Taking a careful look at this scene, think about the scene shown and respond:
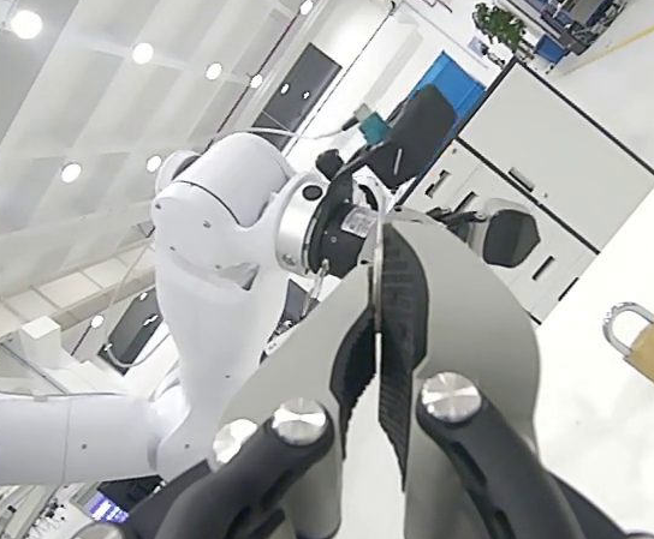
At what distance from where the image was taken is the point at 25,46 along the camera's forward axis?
12.280 ft

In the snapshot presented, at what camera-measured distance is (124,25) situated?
14.569ft

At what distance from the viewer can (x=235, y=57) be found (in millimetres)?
5990

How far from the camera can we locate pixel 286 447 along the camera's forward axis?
0.09 metres

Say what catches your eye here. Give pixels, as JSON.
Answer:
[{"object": "thin silver key", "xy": [376, 295]}]

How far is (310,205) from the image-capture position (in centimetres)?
40.7

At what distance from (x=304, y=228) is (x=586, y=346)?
13.01 inches

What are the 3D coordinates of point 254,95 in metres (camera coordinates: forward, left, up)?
(6.376, 0.733, 1.926)

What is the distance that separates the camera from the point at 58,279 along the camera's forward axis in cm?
593.4

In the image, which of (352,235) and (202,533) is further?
(352,235)

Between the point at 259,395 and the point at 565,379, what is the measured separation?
528mm

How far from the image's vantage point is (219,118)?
6422 millimetres

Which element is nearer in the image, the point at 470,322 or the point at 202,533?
the point at 202,533

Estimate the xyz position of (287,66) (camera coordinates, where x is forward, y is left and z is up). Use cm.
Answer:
(623.9, 35.5, 220.4)

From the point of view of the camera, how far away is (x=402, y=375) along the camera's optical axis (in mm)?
109

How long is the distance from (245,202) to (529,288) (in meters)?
1.52

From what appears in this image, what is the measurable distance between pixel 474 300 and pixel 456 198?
5.577ft

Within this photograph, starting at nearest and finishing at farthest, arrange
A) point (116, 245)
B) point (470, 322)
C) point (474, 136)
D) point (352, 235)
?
point (470, 322), point (352, 235), point (474, 136), point (116, 245)
